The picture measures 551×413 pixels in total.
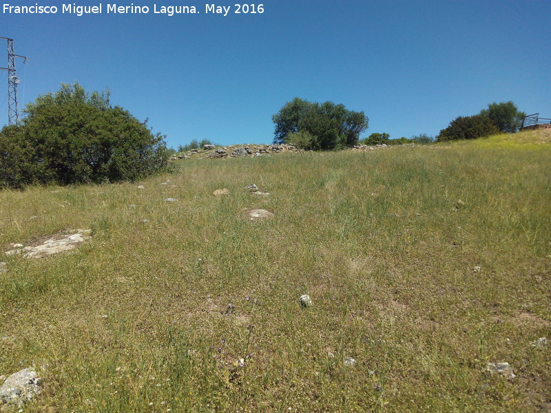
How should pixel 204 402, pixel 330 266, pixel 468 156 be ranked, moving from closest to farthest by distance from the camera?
1. pixel 204 402
2. pixel 330 266
3. pixel 468 156

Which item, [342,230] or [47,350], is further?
[342,230]

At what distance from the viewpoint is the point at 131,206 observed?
7234 millimetres

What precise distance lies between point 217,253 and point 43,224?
4.33 meters

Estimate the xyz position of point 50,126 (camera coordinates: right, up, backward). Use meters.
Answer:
(-9.10, 3.25, -11.12)

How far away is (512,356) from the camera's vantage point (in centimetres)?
258

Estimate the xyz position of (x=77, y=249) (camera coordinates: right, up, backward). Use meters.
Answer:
(-3.45, -0.75, -4.79)

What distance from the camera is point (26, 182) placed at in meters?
10.7

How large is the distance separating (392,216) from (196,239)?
169 inches

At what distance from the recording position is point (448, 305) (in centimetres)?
335

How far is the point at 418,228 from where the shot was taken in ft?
18.2

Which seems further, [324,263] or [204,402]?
[324,263]

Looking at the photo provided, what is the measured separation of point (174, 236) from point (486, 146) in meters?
21.6

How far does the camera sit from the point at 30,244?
5203 mm

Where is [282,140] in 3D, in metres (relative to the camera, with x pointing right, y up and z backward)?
(1.09, 9.98, -41.25)

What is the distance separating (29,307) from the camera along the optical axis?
331 centimetres

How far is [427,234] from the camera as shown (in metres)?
5.32

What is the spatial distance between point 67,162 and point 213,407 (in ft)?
40.0

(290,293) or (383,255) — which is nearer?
(290,293)

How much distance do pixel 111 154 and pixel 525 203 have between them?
13896 millimetres

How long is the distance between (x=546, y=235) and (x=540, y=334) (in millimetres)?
3253

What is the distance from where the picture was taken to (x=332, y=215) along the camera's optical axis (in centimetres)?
636

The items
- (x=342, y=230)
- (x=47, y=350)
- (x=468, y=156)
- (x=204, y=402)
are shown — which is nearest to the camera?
(x=204, y=402)
